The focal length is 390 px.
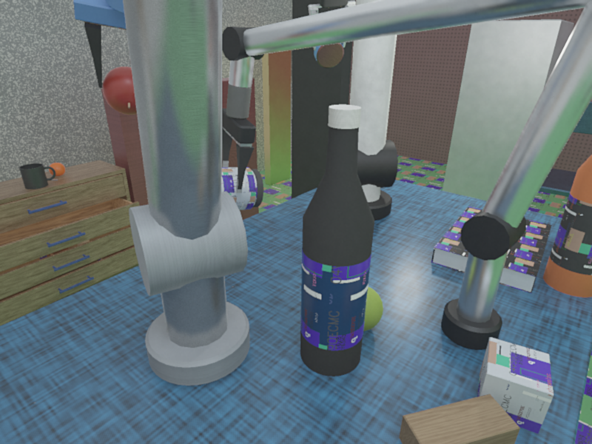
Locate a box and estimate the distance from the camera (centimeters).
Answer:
[517,382], 38.5 centimeters

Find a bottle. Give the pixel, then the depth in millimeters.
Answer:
[336, 254], 392 millimeters

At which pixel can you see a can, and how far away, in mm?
[328, 55], 1166 mm

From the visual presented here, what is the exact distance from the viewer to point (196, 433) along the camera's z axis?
0.393 m

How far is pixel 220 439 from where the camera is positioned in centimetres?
38.7

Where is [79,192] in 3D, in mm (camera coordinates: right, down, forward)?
(-936, -130, 1698)

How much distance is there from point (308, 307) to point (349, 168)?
16.2 cm

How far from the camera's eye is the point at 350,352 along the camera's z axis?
452 millimetres

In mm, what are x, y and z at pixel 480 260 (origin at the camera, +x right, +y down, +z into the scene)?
(220, 46, 467)

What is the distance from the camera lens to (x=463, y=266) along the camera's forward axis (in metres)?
0.670

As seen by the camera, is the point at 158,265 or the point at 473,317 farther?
the point at 473,317

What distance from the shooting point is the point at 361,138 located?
2.654ft

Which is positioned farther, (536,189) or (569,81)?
(536,189)

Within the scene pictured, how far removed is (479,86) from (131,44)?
169.5 cm

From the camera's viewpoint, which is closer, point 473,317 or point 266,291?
point 473,317

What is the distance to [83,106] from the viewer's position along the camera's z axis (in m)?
2.316

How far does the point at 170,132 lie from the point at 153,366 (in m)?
0.281

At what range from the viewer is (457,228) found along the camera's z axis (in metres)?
0.758

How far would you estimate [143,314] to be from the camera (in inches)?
22.12

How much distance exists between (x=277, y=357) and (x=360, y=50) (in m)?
0.579
